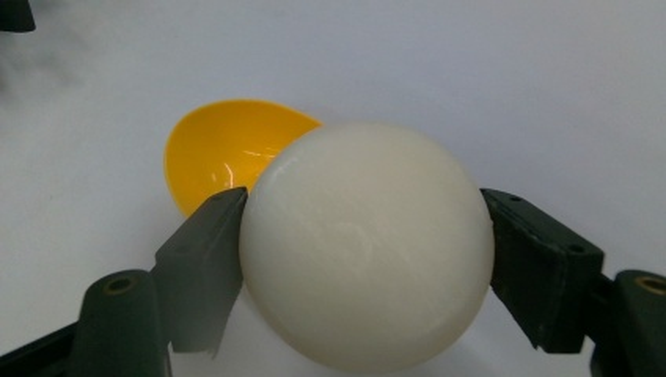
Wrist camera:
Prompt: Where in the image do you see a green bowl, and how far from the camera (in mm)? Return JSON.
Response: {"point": null, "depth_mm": null}

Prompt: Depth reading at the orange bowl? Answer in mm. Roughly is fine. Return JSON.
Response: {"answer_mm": 187}

